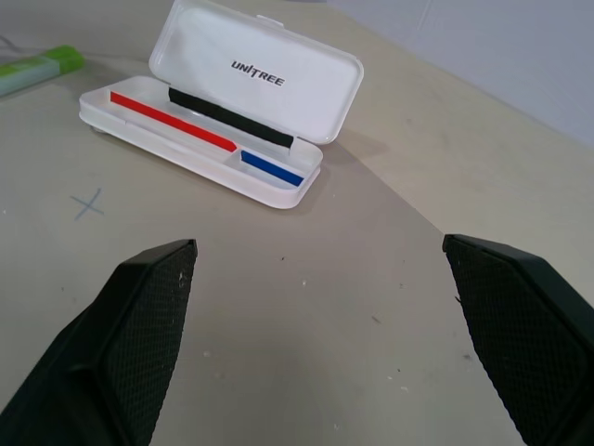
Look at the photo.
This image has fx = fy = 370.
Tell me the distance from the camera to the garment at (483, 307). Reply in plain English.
I can't spot any garment.
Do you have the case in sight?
yes
